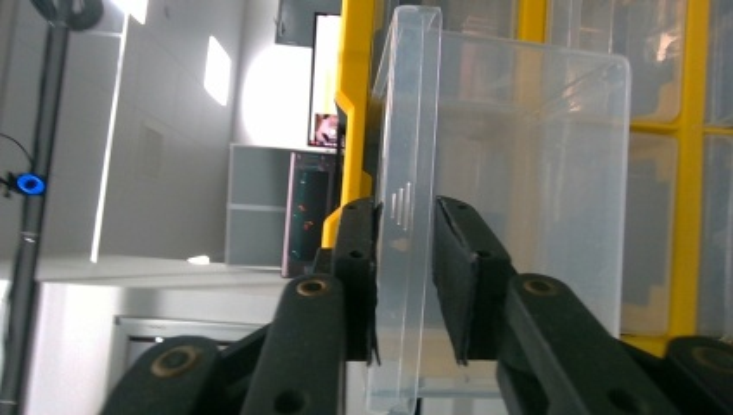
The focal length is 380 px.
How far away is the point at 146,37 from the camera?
258.9cm

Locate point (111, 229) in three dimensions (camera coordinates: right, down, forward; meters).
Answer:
(-1.575, 0.132, 2.292)

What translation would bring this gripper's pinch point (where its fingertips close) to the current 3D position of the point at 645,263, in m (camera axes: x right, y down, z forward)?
(0.144, 0.024, 0.092)

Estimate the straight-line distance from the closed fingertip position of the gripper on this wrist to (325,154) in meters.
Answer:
1.67

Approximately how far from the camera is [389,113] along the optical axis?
0.09 metres

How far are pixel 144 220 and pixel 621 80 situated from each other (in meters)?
2.97

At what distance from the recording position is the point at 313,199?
175.3 centimetres

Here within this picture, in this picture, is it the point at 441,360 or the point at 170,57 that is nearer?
the point at 441,360

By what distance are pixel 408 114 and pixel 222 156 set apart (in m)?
3.86

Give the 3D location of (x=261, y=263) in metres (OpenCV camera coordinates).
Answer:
(-0.573, 0.304, 2.037)

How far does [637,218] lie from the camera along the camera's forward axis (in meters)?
0.21

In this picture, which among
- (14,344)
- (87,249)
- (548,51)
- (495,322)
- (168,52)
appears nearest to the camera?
(495,322)

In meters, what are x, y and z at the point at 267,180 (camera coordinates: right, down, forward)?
(-0.536, -0.144, 2.005)

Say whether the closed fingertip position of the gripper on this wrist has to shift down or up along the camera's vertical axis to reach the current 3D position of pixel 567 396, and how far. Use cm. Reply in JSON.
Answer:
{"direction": "down", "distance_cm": 1.8}

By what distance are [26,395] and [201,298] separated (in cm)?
66.5

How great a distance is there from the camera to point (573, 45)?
0.653 ft

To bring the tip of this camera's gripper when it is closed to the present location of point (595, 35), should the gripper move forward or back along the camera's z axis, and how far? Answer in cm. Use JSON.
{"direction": "forward", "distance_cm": 9.7}

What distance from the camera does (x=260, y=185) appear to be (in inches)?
79.09

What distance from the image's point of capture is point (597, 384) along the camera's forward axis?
0.168 feet

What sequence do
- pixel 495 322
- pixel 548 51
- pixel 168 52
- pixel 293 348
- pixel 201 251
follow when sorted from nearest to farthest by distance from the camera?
pixel 293 348, pixel 495 322, pixel 548 51, pixel 168 52, pixel 201 251

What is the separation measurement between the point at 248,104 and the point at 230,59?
0.46m

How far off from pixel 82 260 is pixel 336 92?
2185 mm

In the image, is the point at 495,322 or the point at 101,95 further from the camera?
the point at 101,95

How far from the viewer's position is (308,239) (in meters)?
1.77

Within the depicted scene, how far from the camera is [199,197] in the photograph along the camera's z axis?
10.751 ft

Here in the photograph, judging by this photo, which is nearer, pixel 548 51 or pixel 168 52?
pixel 548 51

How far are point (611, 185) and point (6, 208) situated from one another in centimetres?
238.2
